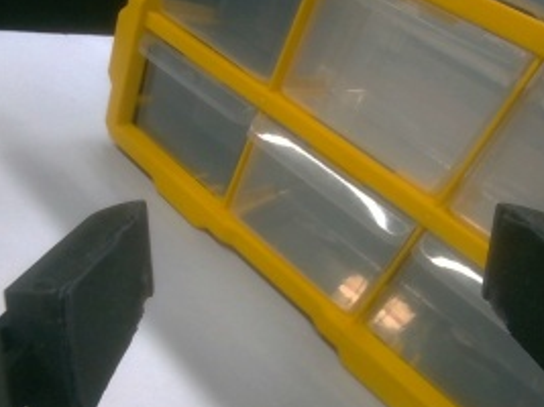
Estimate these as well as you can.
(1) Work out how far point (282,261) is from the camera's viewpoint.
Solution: 30.4 cm or so.
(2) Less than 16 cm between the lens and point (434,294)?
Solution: nope
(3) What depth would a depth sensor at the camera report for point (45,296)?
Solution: Its depth is about 6.3 cm.
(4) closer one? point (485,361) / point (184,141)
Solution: Point (485,361) is closest.
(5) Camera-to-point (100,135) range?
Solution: Point (100,135) sits about 38.4 cm away.
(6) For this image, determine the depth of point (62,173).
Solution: Roughly 32.8 cm.
